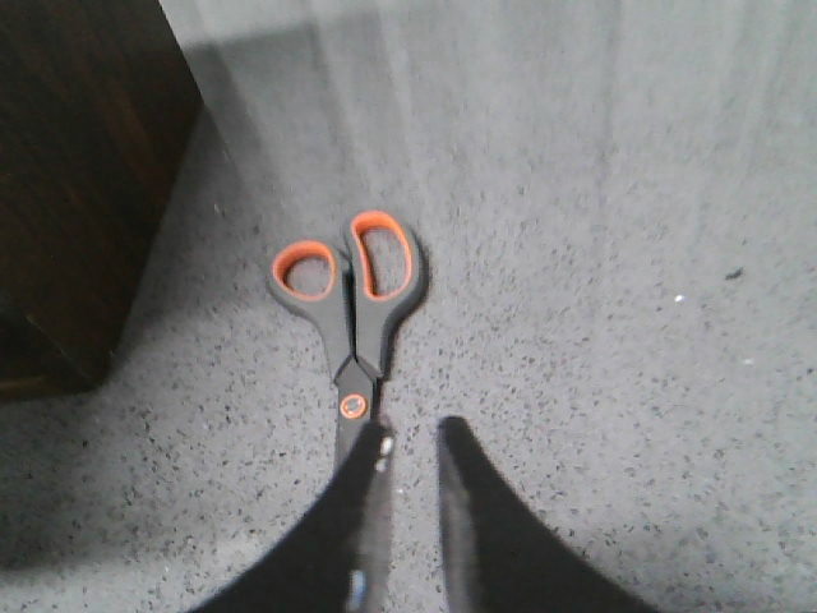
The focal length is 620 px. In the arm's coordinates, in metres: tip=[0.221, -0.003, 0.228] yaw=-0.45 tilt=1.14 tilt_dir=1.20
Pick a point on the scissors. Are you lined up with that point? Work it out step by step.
Scissors: at (355, 319)
Where the gripper would land if lowered straight down: (421, 473)
Offset right in the image: about -0.044 m
Offset up in the image: about 0.135 m
Image right, in the arm's axes = (cos(yaw), sin(yaw)) = (cos(-0.45), sin(-0.45)) = (0.900, -0.435)
Image up, in the arm's axes = (-sin(yaw), cos(yaw)) = (0.435, 0.900)
Move = offset right * image right + offset up * image up = -0.044 * (0.900, -0.435) + 0.135 * (0.435, 0.900) = (0.019, 0.141) m
New position = tip + move = (0.221, -0.003) + (0.019, 0.141) = (0.240, 0.138) m
Distance to move = sqrt(0.019^2 + 0.141^2) = 0.142 m
Lined up (within 0.02 m)? 0.142 >= 0.02, so no
